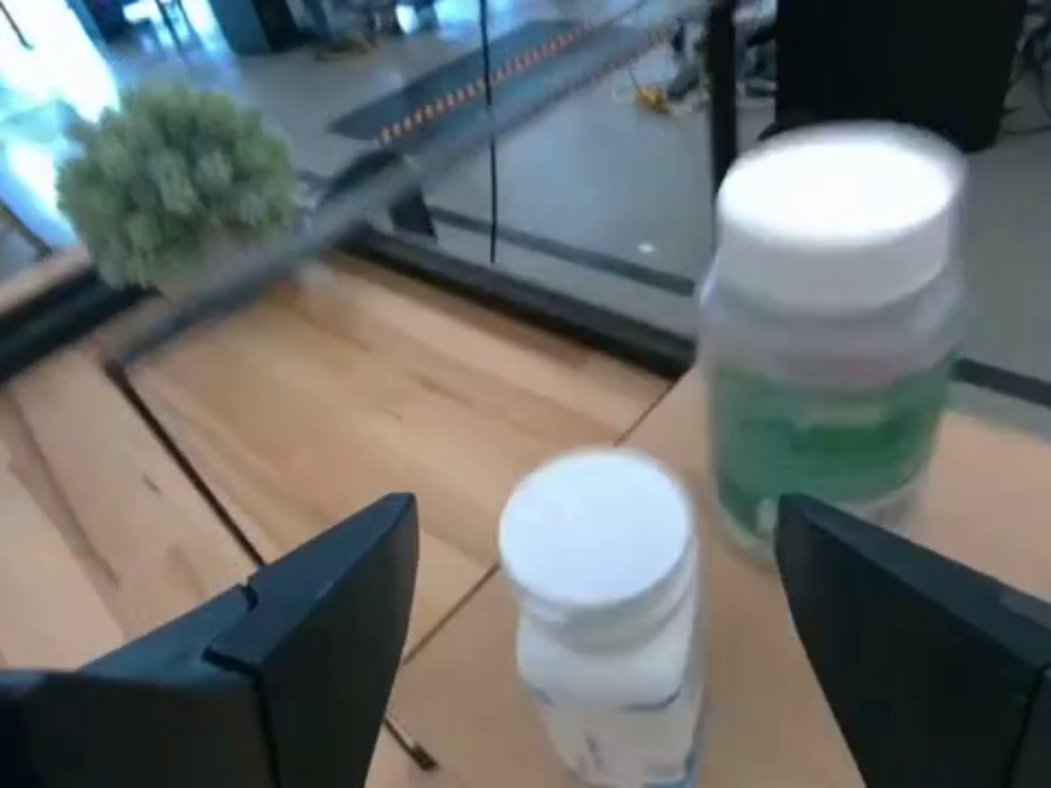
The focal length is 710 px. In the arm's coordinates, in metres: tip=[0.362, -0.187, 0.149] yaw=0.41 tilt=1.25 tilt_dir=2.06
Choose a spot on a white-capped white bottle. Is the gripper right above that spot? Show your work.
White-capped white bottle: pixel (598, 543)
Where the gripper would land: (641, 661)
Offset right in the picture ≈ -0.005 m
Offset up in the picture ≈ 0.016 m
Picture right, in the arm's axes = (cos(yaw), sin(yaw)) = (cos(0.41), sin(0.41)) = (0.917, 0.399)
Picture up, in the arm's axes = (-sin(yaw), cos(yaw)) = (-0.399, 0.917)
Move = offset right × picture right + offset up × picture up = -0.005 × (0.917, 0.399) + 0.016 × (-0.399, 0.917) = (-0.011, 0.013) m
Target = tip + move = (0.362, -0.187) + (-0.011, 0.013) = (0.351, -0.174) m
Distance to move = √((-0.011)² + 0.013²) = 0.017 m
Lined up (within 0.02 m)? 0.017 < 0.02, so yes
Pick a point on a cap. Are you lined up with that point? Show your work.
Cap: pixel (837, 198)
Where the gripper would land: (641, 661)
Offset right in the picture ≈ 0.057 m
Offset up in the picture ≈ 0.071 m
Picture right, in the arm's axes = (cos(yaw), sin(yaw)) = (cos(0.41), sin(0.41)) = (0.917, 0.399)
Picture up, in the arm's axes = (-sin(yaw), cos(yaw)) = (-0.399, 0.917)
Move = offset right × picture right + offset up × picture up = 0.057 × (0.917, 0.399) + 0.071 × (-0.399, 0.917) = (0.024, 0.088) m
Target = tip + move = (0.362, -0.187) + (0.024, 0.088) = (0.386, -0.099) m
Distance to move = √(0.024² + 0.088²) = 0.091 m
Lined up (within 0.02 m)? 0.091 ≥ 0.02, so no
